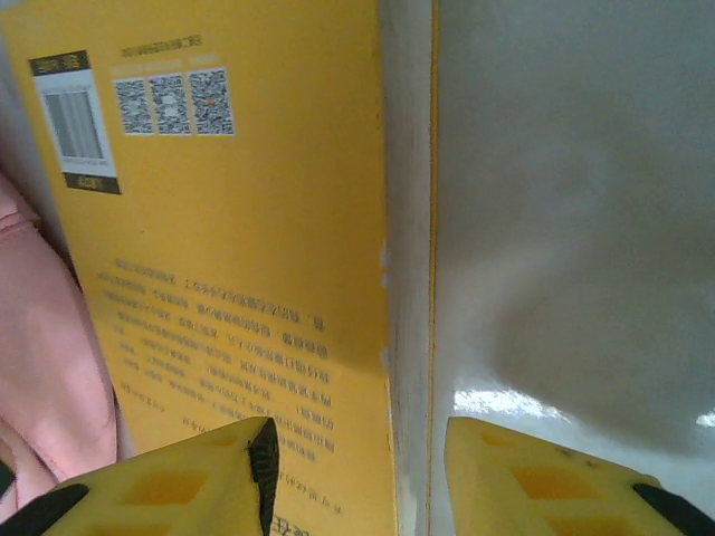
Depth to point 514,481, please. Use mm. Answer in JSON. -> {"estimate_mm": 65}
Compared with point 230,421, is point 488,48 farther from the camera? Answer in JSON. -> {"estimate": false}
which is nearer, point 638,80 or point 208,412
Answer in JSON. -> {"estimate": "point 638,80"}
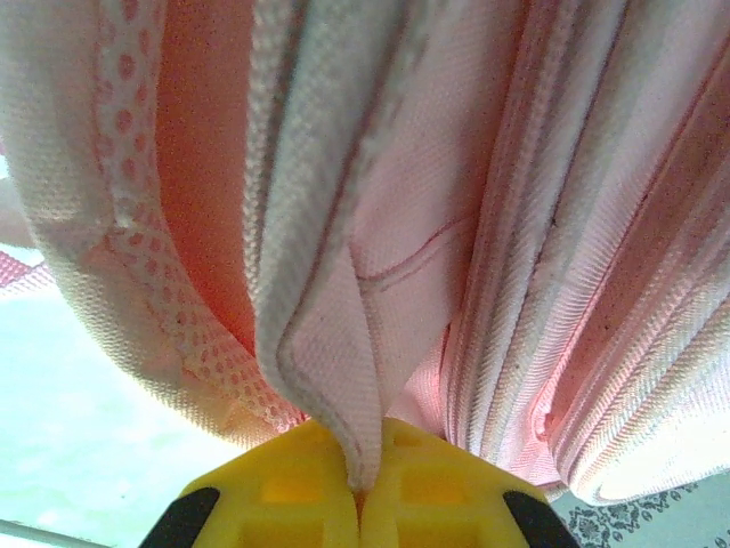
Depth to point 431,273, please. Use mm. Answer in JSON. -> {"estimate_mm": 82}
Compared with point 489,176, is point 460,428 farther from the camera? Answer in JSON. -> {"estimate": true}
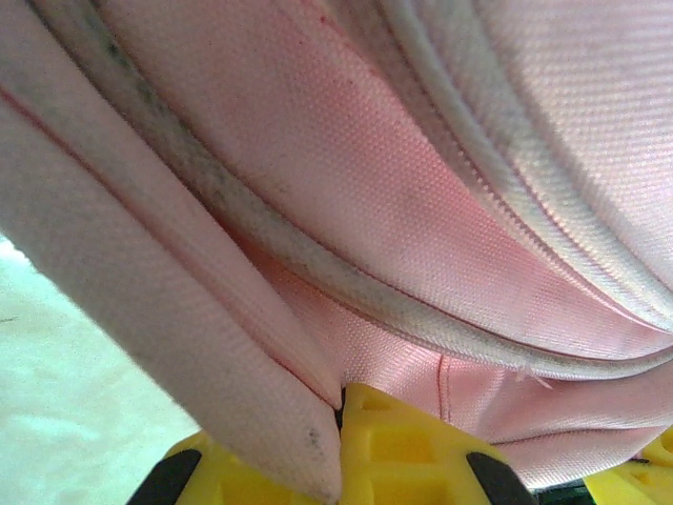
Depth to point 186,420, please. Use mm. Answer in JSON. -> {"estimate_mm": 171}
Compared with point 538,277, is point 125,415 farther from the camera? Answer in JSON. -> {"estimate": true}
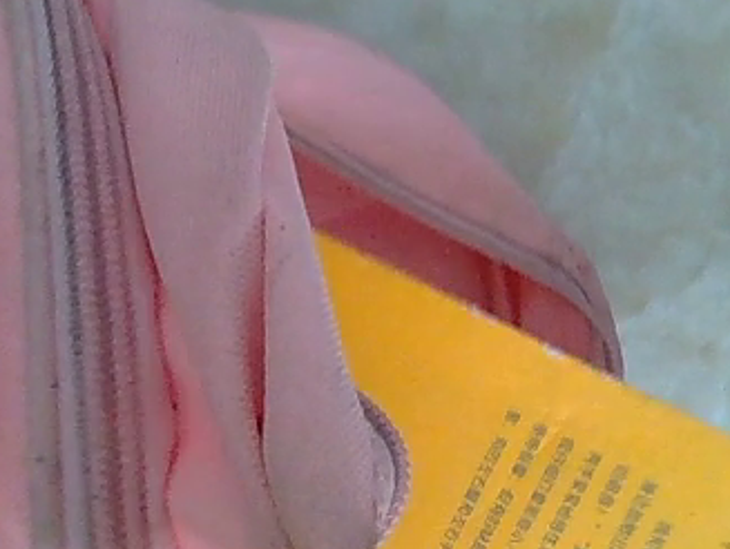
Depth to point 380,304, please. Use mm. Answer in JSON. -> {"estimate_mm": 226}
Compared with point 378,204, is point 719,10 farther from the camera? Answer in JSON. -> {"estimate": true}
